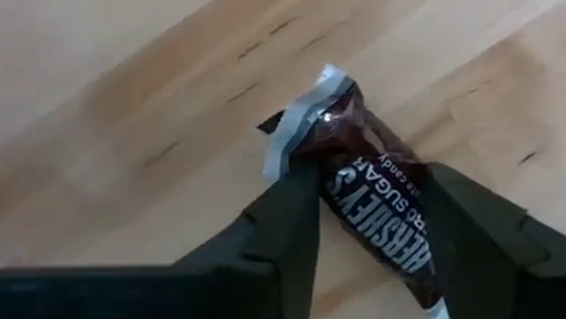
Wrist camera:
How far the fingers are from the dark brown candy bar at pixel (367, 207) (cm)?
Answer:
1.6 cm
